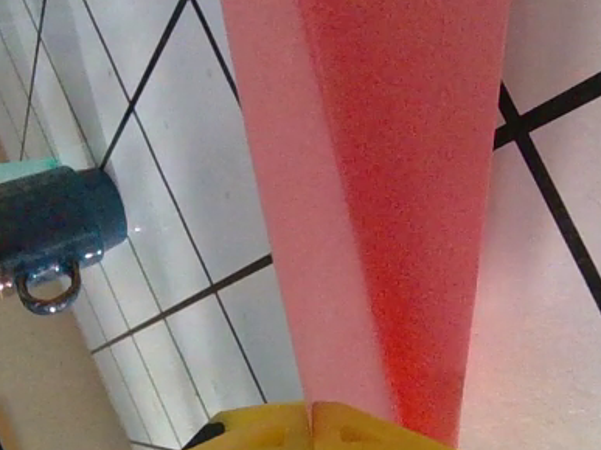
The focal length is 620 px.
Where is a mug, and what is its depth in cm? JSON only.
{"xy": [41, 225], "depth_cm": 34.2}
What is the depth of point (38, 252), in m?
0.341
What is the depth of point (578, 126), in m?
0.118
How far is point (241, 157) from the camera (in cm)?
23.3
